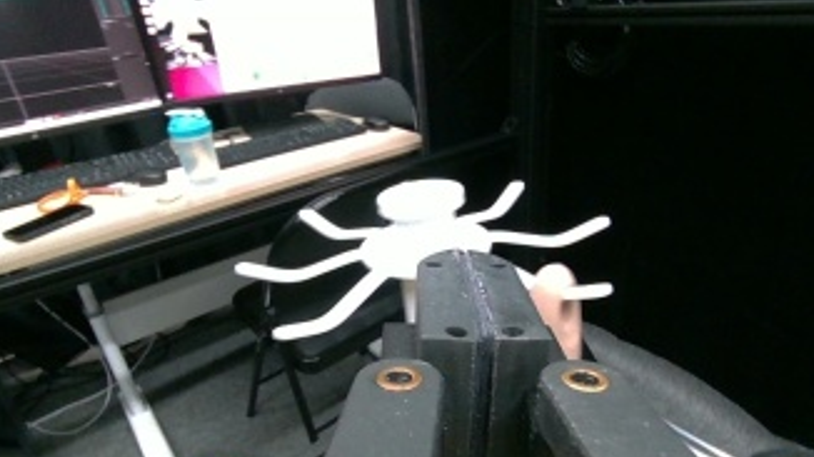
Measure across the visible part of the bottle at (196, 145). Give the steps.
Real span ≈ 8.6 cm
Edge pixels: (174, 150), (213, 142)
Apparent span = √((213 - 174)² + (150 - 142)²) = 40 px
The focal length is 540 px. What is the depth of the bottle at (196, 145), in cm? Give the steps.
Depth = focal length · real span / apparent span = 540 · 8.6 / 40 = 116.1 cm
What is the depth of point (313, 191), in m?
1.154
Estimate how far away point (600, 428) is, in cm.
6.7
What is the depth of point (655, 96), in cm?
121.5
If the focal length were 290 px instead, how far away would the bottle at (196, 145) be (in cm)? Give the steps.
Depth = focal length · real span / apparent span = 290 · 8.6 / 40 = 62.4 cm
